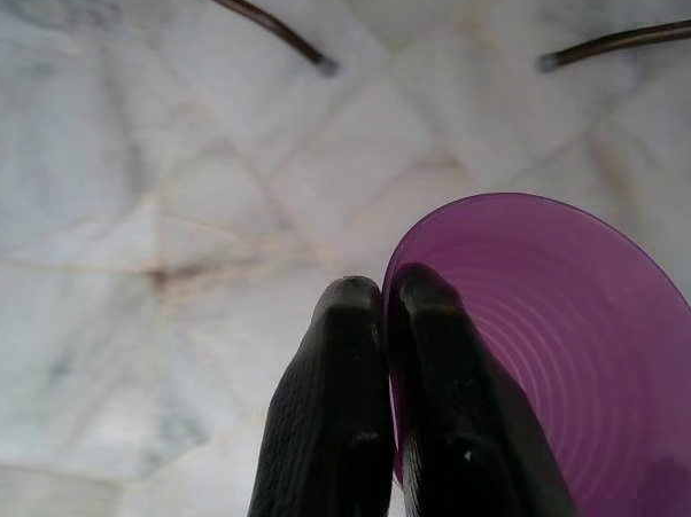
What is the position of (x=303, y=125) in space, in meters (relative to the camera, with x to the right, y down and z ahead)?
(-0.070, -0.223, 0.787)

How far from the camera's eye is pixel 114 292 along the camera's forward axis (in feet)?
2.56

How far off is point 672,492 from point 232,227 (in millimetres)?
721

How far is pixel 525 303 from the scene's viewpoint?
0.14 metres

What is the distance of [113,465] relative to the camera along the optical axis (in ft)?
2.42

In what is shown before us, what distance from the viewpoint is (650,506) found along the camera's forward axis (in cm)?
9.7

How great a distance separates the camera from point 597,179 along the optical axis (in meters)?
0.78

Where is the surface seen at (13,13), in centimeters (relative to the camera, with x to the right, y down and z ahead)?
(-62.6, -46.4, 88.4)

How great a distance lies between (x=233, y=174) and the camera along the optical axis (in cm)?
78.0

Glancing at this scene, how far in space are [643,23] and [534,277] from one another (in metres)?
0.91

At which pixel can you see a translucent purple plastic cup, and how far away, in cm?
(550,362), 12.9 cm

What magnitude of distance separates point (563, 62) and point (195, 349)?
2.483 feet

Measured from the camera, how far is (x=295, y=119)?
789mm

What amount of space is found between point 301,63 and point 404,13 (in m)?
0.20

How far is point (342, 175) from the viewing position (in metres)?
0.77
